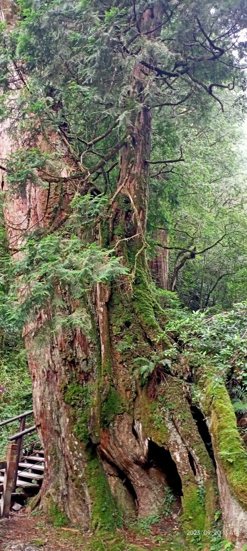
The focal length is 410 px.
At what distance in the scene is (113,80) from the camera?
6.49 m

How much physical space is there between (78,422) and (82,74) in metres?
5.21

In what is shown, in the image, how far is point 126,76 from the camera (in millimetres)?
6441

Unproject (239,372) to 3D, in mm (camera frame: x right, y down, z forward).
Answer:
(1502, 1245, 5344)

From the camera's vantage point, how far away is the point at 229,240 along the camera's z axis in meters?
13.4

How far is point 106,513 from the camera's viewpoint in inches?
209

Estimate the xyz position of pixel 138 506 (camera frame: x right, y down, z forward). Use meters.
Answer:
(0.20, 3.11, 5.57)

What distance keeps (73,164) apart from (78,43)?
1.89 metres

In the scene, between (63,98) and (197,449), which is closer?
(197,449)

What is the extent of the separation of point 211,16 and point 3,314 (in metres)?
5.67

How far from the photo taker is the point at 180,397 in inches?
218

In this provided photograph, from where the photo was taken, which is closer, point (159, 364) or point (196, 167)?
point (159, 364)

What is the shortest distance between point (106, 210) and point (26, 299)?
262 cm

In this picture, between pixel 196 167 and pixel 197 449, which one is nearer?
pixel 197 449

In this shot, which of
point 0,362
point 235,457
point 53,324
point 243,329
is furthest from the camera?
point 0,362

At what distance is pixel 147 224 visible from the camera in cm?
911

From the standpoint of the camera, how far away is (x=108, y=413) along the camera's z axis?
5750 millimetres

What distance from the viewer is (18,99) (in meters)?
6.29

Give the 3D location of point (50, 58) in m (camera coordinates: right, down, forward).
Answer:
(-1.13, -3.38, 6.45)

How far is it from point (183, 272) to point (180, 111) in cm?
694

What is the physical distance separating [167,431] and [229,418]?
93 centimetres

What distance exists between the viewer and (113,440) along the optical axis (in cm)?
566

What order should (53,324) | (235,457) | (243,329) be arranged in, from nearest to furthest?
1. (235,457)
2. (53,324)
3. (243,329)
